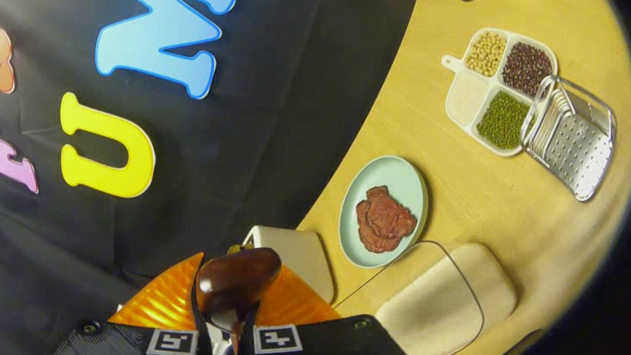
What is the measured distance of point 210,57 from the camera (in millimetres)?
472

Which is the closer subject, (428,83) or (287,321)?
(287,321)

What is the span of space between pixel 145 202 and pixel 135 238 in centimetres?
18.1

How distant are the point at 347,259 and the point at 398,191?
18.8 cm

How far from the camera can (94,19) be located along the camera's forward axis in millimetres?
350

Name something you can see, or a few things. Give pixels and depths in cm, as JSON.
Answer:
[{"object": "wooden spoon", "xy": [233, 281], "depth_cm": 9.3}]

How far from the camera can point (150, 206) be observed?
2.237ft

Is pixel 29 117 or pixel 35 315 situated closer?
pixel 29 117

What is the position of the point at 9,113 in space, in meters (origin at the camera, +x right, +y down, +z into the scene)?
(-0.831, -0.168, 0.408)

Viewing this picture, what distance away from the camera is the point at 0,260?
0.577 m

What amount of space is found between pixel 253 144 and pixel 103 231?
602 mm

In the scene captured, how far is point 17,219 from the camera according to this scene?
0.584 metres

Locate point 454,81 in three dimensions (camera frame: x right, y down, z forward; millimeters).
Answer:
(228, -147, 374)

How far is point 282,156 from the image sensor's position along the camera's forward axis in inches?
25.77

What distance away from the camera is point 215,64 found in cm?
48.5

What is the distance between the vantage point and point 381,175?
502mm

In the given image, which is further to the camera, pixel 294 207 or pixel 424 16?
pixel 294 207

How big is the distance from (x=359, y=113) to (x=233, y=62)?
30.0 cm
